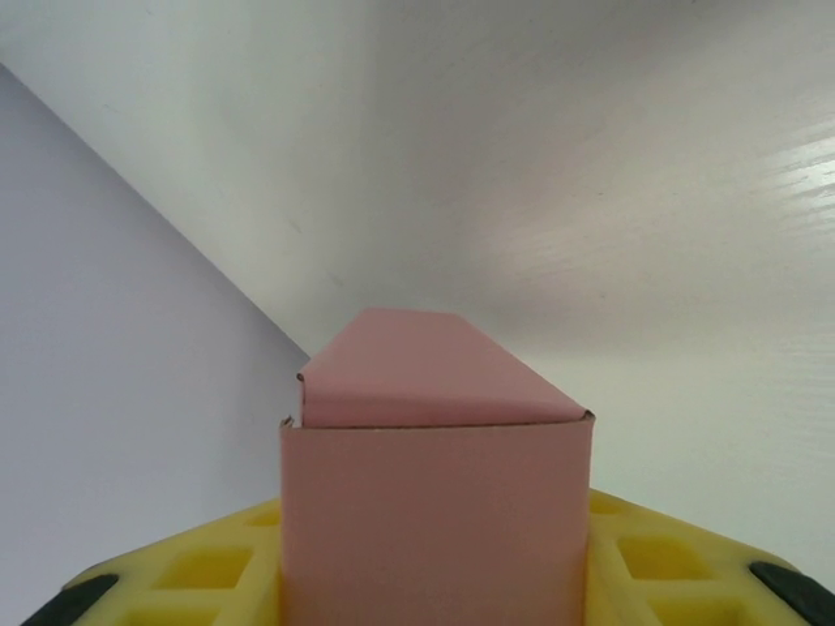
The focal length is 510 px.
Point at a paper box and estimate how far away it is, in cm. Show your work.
Location: (436, 457)
Edge pixels: (282, 467), (589, 467)
Apparent size = 589 - 282 = 307 px
Real size ≈ 4.1 cm
Depth = focal length * real size / apparent size = 510 * 4.1 / 307 = 6.8 cm
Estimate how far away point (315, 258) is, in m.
0.385
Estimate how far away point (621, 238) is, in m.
0.158
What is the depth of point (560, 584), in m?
0.068
